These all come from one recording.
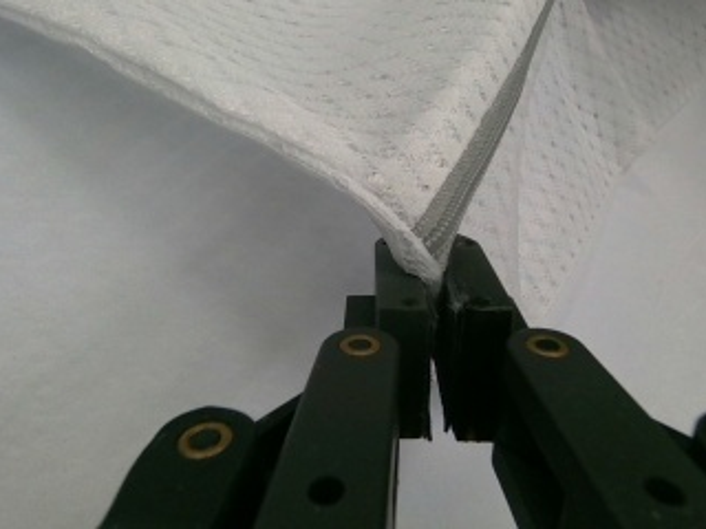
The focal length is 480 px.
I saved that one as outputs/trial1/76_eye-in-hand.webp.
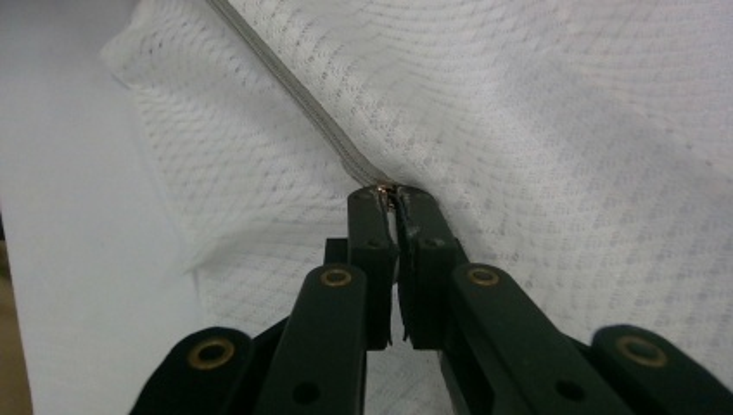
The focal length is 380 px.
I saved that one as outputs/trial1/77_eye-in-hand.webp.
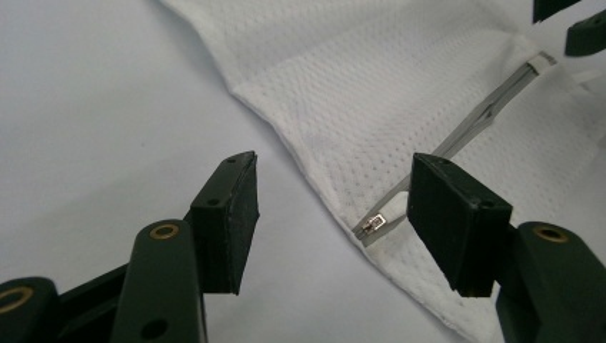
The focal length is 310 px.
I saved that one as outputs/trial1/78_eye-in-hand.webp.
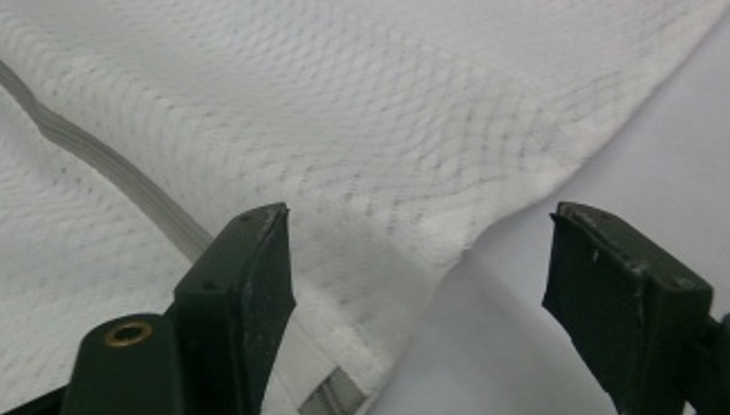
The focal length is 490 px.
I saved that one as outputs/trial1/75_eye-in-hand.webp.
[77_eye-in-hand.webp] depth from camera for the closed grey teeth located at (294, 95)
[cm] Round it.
Approximately 13 cm.

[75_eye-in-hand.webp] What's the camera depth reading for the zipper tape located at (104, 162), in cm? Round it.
18 cm.

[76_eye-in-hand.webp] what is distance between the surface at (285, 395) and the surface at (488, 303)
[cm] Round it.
~6 cm

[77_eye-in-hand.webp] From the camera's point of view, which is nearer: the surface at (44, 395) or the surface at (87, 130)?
The surface at (44, 395) is closer.

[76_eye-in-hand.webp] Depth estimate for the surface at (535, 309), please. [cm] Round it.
It's roughly 14 cm from the lens.

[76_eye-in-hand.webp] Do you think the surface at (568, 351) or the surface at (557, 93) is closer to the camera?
The surface at (568, 351) is closer.

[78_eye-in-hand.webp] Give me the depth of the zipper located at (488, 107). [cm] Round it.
Looks like 24 cm.

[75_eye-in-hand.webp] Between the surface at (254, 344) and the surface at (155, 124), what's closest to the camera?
the surface at (254, 344)

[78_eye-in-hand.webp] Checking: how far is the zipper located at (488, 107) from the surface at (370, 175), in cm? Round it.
Roughly 13 cm.

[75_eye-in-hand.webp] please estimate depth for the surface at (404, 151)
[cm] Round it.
Depth: 15 cm.

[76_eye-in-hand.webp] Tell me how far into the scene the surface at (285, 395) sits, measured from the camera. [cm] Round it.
Roughly 11 cm.

